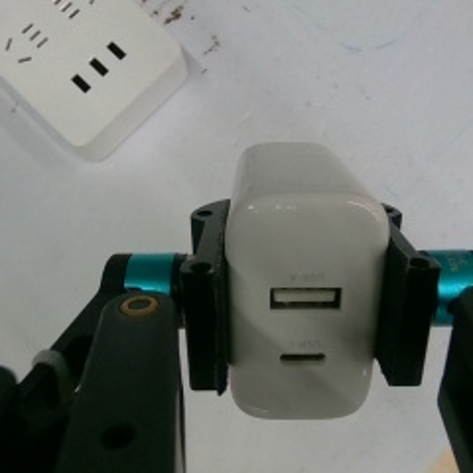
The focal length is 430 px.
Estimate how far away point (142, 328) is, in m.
0.068
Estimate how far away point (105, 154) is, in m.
0.261
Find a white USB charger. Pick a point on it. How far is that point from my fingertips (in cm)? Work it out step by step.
Where the fingertips would meet: pixel (283, 261), depth: about 11.2 cm
White USB charger: pixel (306, 286), depth: about 8.9 cm
Forward = object depth - fingertip depth = 8.9 - 11.2 = -2.3 cm
Right of the fingertips: about 0.3 cm
Down from the fingertips: about 0.4 cm
Total distance = sqrt(forward^2 + right^2 + down^2) = sqrt((-2.3)^2 + 0.3^2 + 0.4^2) = 2.4 cm
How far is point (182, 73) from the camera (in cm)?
26.1
